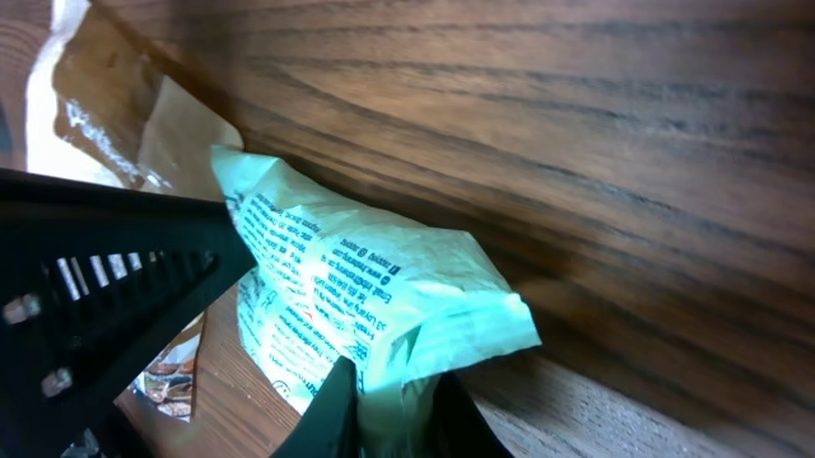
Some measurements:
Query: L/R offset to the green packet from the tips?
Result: left by 0.6cm
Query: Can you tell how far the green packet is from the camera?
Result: 8.5cm
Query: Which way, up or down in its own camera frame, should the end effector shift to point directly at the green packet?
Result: up
